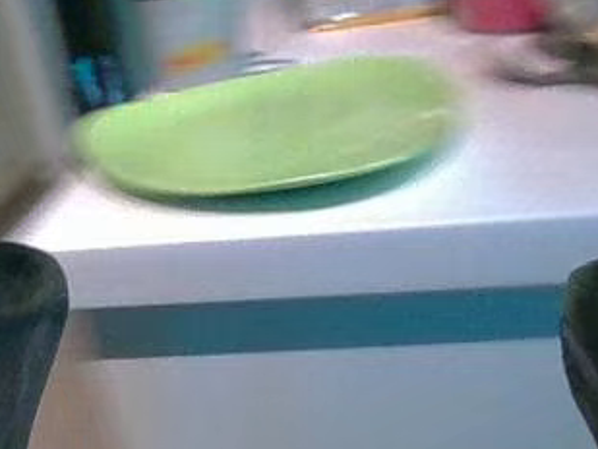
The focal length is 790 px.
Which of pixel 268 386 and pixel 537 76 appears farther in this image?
pixel 537 76

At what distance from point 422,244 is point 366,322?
5.5 centimetres

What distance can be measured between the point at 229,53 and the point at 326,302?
0.279m

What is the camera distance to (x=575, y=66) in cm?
51.5

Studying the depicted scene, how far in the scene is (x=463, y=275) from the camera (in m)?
0.350

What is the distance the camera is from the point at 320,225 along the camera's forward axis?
36.0 cm

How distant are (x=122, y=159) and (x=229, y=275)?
5.06 inches

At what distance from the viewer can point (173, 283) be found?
0.367m

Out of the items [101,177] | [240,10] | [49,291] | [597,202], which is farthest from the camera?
[240,10]

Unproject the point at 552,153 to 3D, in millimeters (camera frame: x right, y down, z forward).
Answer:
(126, -35, 401)

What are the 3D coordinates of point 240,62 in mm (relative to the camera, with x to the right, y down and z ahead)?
(-45, -123, 597)

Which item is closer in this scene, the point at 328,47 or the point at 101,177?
the point at 101,177

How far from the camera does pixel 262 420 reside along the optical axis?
421mm

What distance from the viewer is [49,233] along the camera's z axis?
390 millimetres

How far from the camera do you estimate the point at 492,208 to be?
35.6cm

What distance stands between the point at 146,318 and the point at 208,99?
20.3 centimetres

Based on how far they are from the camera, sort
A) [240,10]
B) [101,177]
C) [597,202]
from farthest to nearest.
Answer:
[240,10] > [101,177] > [597,202]

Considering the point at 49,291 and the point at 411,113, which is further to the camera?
the point at 411,113

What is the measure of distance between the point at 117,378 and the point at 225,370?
61 mm

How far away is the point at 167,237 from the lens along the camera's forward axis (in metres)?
0.369

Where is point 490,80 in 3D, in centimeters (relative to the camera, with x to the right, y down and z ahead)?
(12.3, -9.3, 51.6)

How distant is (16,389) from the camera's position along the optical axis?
8.3 cm

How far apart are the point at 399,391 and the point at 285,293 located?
8.6 centimetres
